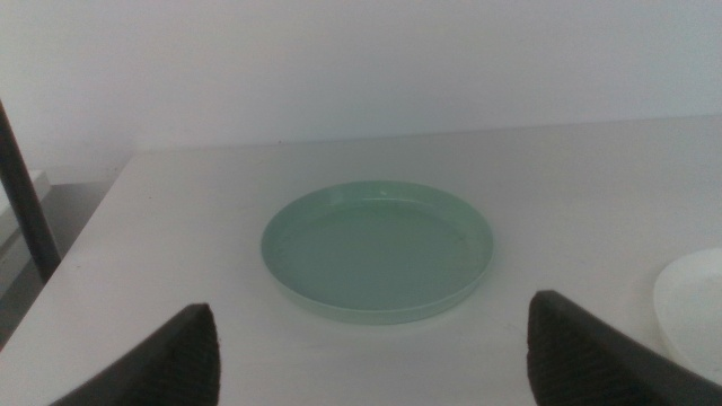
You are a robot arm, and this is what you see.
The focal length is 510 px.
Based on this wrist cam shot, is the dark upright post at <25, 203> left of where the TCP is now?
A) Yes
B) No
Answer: A
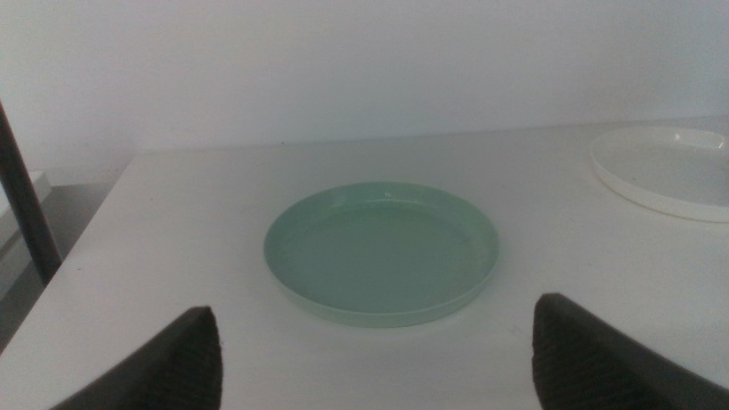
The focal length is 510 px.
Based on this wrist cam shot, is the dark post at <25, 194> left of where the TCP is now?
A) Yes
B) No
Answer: A
